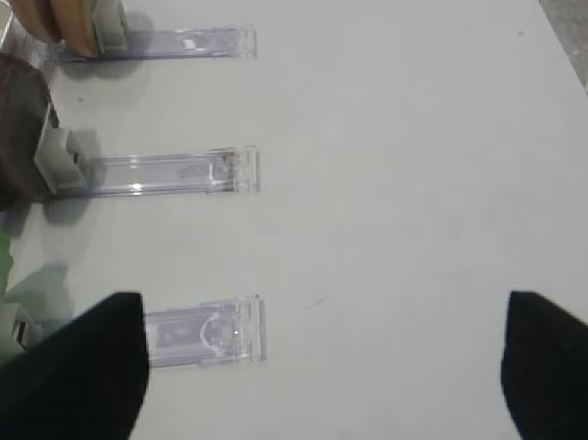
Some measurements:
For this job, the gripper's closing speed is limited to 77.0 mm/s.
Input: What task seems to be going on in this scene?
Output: Handling pieces held on a rack
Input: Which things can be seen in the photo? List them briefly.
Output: Clear plastic strips, brown rounded pieces, white blocks, green item, white surface, dark gripper tips
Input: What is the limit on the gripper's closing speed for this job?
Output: The gripper's closing speed is limited to 77.0 mm/s.
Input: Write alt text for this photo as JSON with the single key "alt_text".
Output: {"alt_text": "Clear plastic strips on a white surface, with brown and green pieces at the left edge and dark gripper tips in the lower corners."}
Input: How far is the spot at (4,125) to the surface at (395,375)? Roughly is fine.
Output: Between the spot at (4,125) and the surface at (395,375), the distance is 238 mm.
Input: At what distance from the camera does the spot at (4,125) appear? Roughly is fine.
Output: The spot at (4,125) has a depth from the camera of 297 mm.
